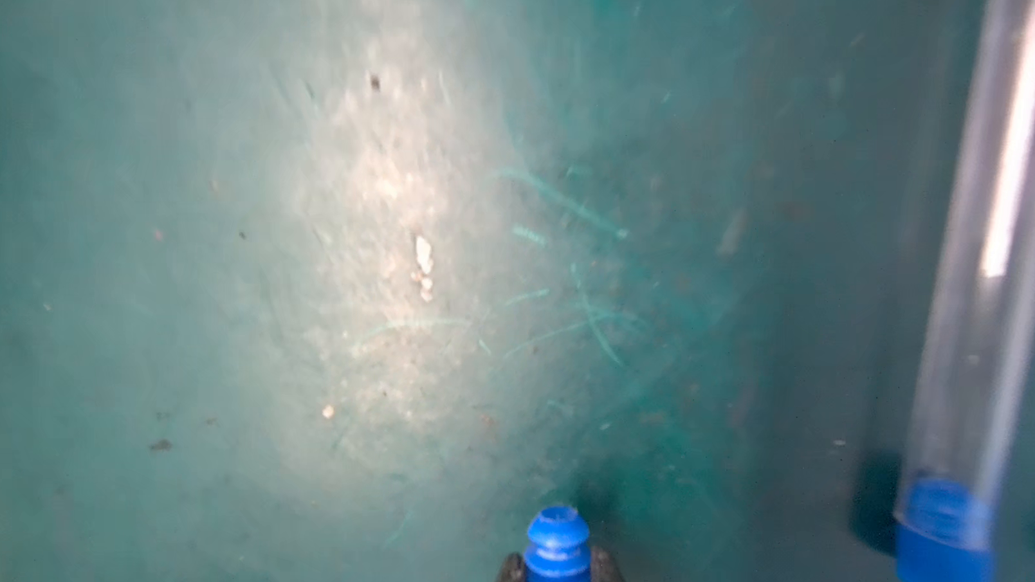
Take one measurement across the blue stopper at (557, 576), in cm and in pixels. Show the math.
True size ~ 1.2 cm
Edge pixels: (527, 576), (589, 576)
Size in the image = 589 - 527 = 62 px
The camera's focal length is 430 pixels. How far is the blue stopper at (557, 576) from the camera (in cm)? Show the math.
Depth = focal length * true size / size in the image = 430 * 1.2 / 62 = 8.3 cm
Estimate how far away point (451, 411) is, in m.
0.11
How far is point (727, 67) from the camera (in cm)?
9.6
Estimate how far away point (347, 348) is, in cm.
10.6
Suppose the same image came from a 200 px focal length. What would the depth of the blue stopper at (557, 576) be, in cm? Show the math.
Depth = focal length * true size / size in the image = 200 * 1.2 / 62 = 3.9 cm
